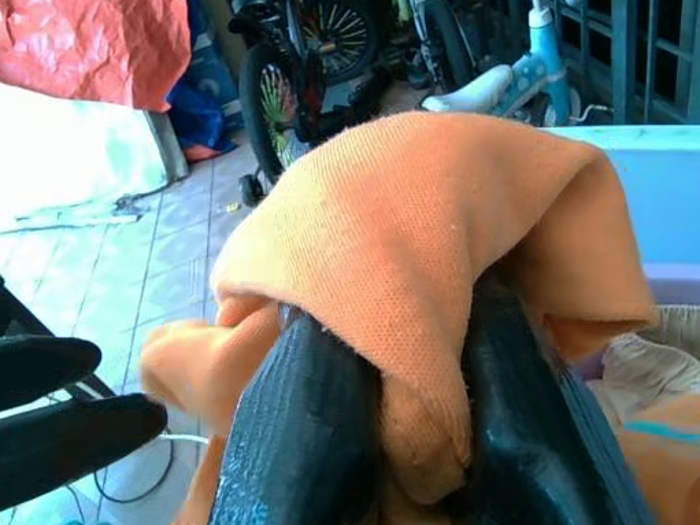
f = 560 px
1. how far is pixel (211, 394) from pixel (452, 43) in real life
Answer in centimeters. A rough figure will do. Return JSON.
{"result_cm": 136}
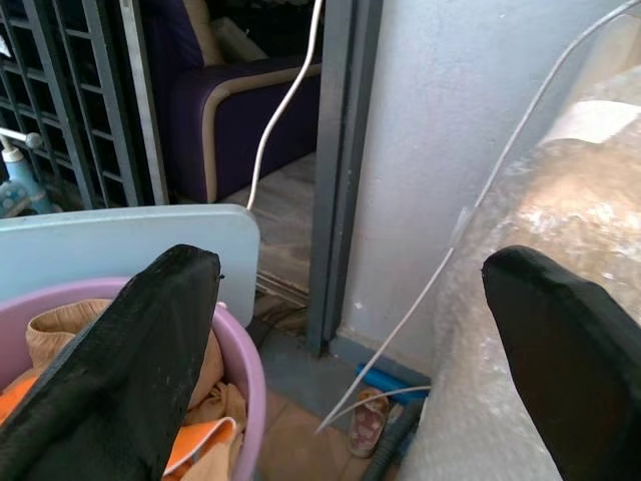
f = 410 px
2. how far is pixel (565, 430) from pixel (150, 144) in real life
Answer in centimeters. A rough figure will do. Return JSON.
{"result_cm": 140}
